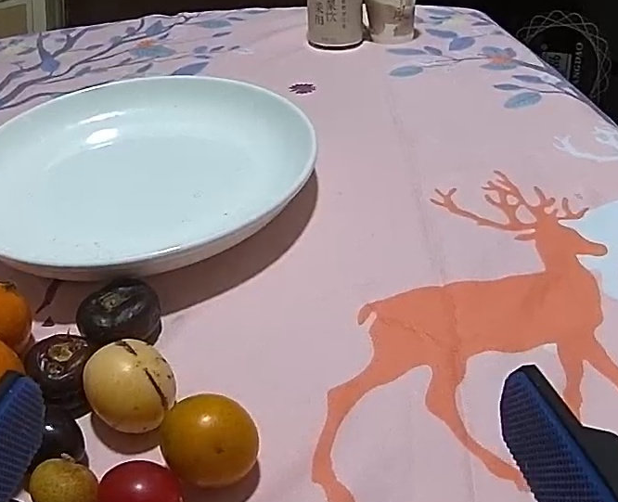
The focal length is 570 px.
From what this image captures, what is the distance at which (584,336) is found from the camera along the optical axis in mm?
268

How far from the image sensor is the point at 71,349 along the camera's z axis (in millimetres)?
247

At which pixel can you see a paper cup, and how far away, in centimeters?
[390,4], 61.4 centimeters

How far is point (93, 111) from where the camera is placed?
1.486 ft

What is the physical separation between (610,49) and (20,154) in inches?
60.47

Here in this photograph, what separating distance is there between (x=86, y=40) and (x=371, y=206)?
1.766 ft

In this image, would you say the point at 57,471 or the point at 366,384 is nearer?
the point at 57,471

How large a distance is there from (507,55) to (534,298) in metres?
0.39

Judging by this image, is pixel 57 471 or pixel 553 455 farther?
pixel 57 471

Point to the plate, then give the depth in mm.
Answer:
(133, 175), 395 mm

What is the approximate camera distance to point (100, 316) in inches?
10.37

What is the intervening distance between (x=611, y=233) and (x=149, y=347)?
0.934ft

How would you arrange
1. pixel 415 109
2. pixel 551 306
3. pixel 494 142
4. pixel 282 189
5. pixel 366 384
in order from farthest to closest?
pixel 415 109 > pixel 494 142 > pixel 282 189 > pixel 551 306 > pixel 366 384

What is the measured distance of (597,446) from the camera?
0.08 metres

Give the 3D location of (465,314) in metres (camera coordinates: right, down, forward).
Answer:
(0.081, 0.033, 0.288)

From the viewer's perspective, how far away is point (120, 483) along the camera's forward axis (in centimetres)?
18.8

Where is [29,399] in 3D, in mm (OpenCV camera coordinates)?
(-55, 30, 101)

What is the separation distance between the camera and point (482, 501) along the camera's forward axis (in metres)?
0.20

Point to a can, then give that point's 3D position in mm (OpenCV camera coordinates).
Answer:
[332,6], at (29, -275, 604)

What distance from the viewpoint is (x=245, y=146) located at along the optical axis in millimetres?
425
